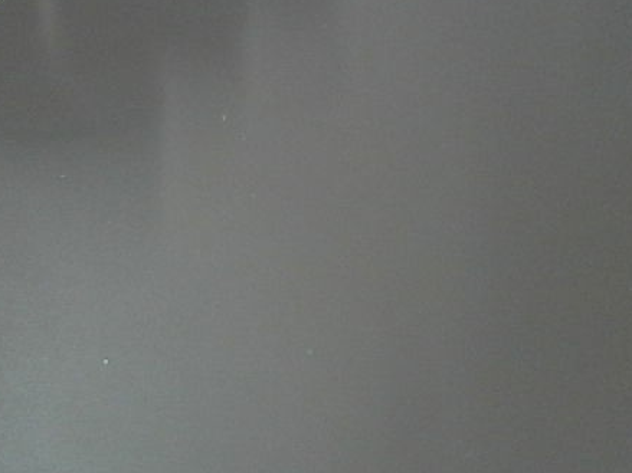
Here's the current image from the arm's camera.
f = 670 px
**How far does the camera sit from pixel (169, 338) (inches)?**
16.1 inches

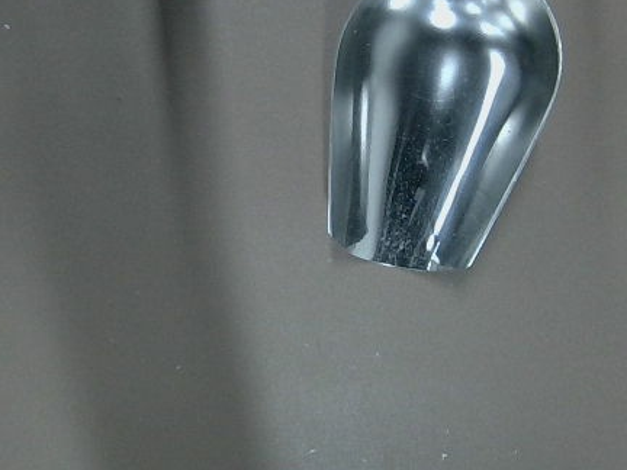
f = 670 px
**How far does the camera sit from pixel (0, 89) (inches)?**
12.8 inches

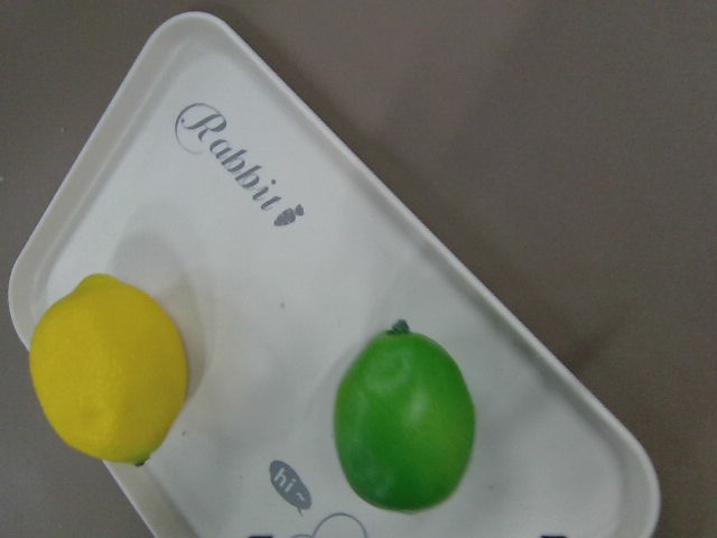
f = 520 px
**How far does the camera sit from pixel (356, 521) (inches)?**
9.6 inches

